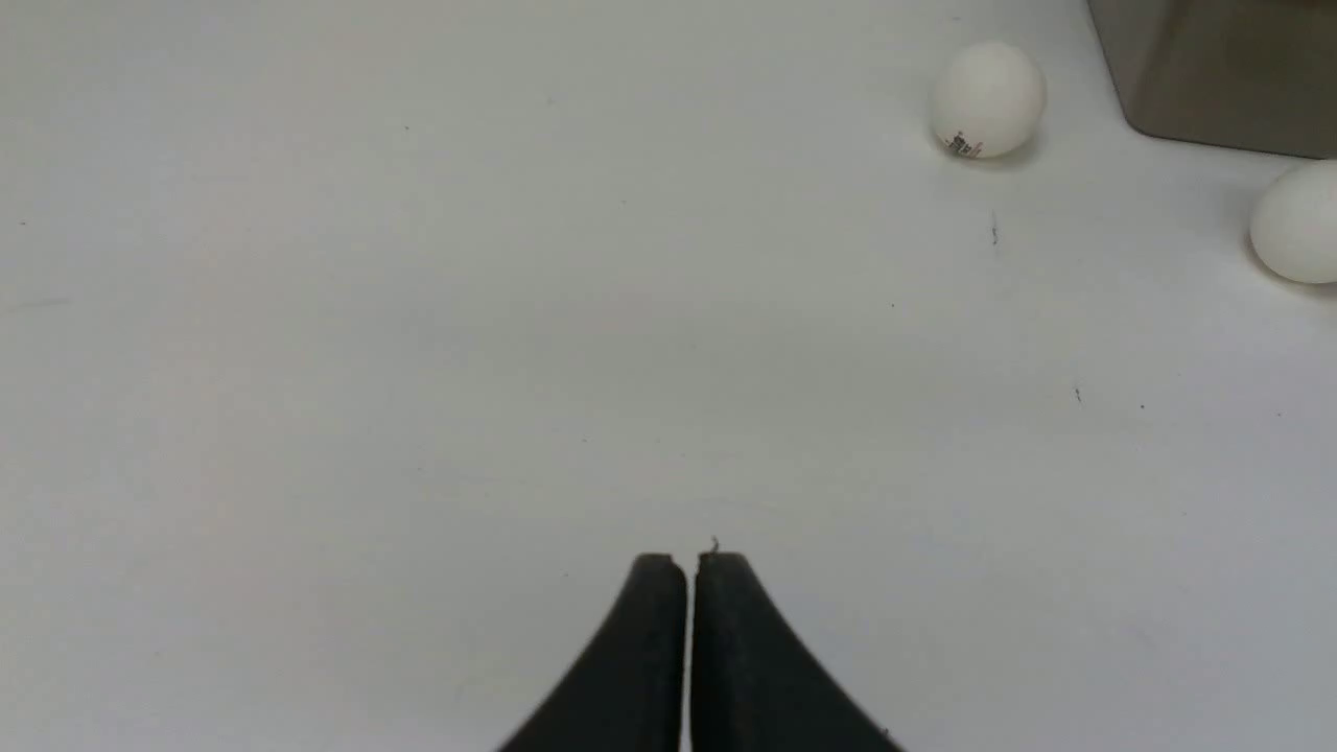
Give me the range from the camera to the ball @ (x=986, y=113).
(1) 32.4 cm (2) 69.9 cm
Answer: 1
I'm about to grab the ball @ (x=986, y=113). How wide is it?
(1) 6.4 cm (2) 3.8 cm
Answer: 2
